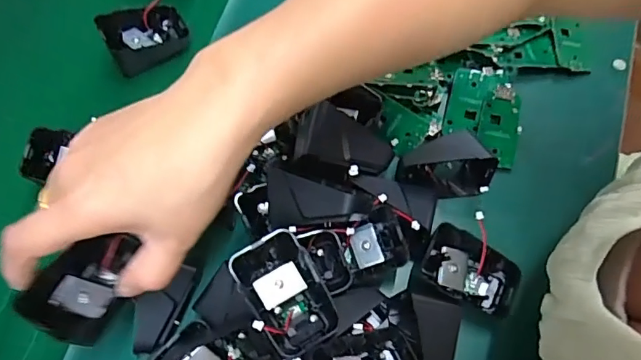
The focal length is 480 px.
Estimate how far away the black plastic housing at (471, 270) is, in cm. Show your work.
Endpoints: (427, 248), (516, 292)
Real span ~ 6.9 cm
Span in the image = sqrt((516 - 427)**2 + (292 - 248)**2) = 99 px
Depth = focal length * real span / span in the image = 480 * 6.9 / 99 = 33.5 cm
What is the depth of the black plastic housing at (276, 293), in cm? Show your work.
Endpoints: (256, 241), (317, 344)
Real span ~ 7.2 cm
Span in the image = sqrt((317 - 256)**2 + (344 - 241)**2) = 120 px
Depth = focal length * real span / span in the image = 480 * 7.2 / 120 = 28.8 cm
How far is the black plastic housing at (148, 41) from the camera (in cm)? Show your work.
Endpoints: (108, 50), (181, 17)
Real span ~ 6.8 cm
Span in the image = sqrt((181 - 108)**2 + (50 - 17)**2) = 80 px
Depth = focal length * real span / span in the image = 480 * 6.8 / 80 = 40.8 cm
